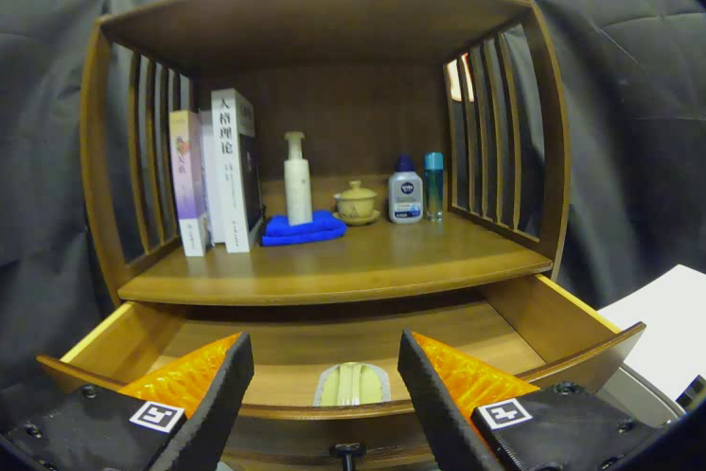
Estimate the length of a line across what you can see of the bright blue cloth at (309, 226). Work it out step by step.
Real size ≈ 12.8 cm
Edge pixels: (264, 232), (344, 222)
Size in pixels = √((344 - 264)² + (232 - 222)²) = 81 px
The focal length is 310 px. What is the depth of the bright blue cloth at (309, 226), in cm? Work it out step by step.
Depth = focal length × real size / size in pixels = 310 × 12.8 / 81 = 49.0 cm
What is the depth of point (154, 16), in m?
0.257
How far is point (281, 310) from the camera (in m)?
0.474
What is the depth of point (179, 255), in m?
0.434
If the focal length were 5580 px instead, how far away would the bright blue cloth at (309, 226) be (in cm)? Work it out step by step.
Depth = focal length × real size / size in pixels = 5580 × 12.8 / 81 = 881.8 cm
